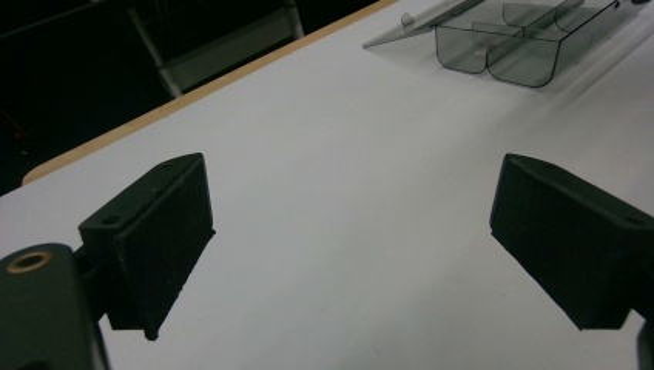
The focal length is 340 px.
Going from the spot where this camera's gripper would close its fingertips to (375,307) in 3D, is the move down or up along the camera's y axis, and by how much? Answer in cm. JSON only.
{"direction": "down", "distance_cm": 6.1}

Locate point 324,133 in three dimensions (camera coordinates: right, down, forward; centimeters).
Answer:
(-0.1, -5.0, 32.8)

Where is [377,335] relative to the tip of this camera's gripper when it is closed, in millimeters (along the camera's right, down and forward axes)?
(16, 71, 59)

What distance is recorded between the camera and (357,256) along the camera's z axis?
0.692 ft

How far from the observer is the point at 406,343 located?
6.50 inches

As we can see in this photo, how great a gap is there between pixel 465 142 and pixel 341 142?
10.6cm

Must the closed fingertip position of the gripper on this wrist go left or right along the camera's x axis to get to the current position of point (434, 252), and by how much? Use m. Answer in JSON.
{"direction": "right", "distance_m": 0.055}

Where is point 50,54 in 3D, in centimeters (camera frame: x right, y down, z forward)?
(-65.4, -30.9, 78.7)

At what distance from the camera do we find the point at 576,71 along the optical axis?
307mm

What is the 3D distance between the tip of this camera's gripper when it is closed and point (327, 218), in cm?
13.1

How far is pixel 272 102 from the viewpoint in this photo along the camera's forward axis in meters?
0.406

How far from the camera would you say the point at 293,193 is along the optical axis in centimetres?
27.2

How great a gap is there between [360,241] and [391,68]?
25.7cm

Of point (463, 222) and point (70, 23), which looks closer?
point (463, 222)

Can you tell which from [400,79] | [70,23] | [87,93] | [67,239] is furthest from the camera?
[87,93]

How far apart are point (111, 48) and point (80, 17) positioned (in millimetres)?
84

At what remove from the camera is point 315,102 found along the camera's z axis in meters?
0.380

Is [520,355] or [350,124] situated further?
[350,124]

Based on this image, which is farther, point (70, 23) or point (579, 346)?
point (70, 23)

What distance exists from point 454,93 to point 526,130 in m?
0.086

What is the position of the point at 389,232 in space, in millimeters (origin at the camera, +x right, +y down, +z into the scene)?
(42, 31, 220)

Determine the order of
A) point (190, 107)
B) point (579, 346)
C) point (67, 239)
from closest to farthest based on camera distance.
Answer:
point (579, 346)
point (67, 239)
point (190, 107)

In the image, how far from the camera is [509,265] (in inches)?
7.20

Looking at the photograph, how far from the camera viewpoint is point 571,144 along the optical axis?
0.241m

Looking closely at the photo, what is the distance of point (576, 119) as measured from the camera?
0.851 ft

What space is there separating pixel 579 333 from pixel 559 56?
23.9cm

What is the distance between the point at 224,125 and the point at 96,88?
68.9 cm
